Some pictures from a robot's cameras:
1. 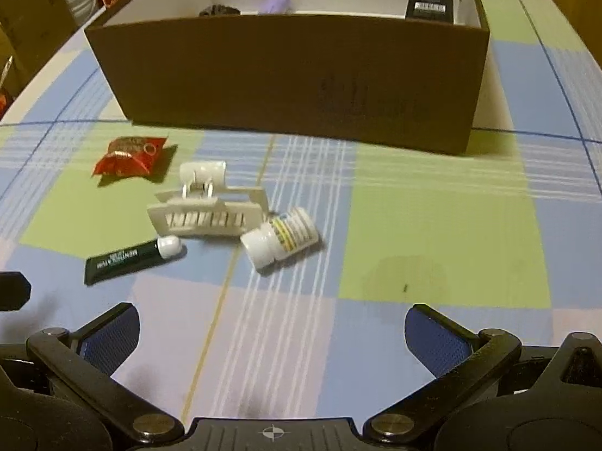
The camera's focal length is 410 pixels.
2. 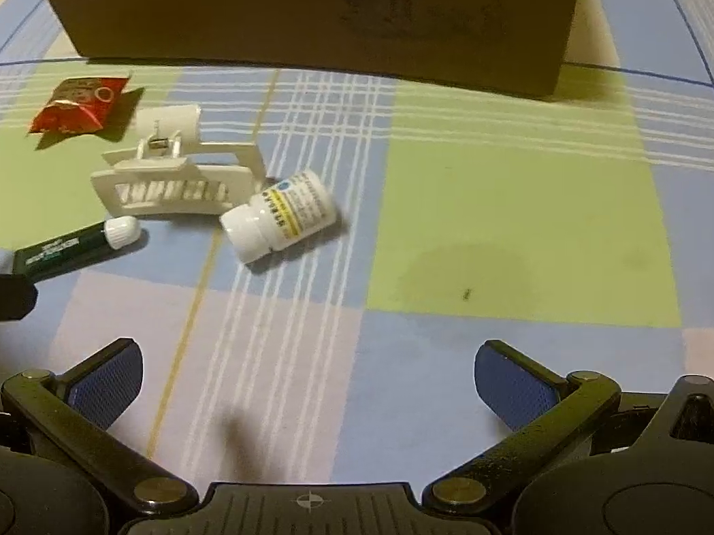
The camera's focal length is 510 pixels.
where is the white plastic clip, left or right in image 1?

left

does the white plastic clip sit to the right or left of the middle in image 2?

left

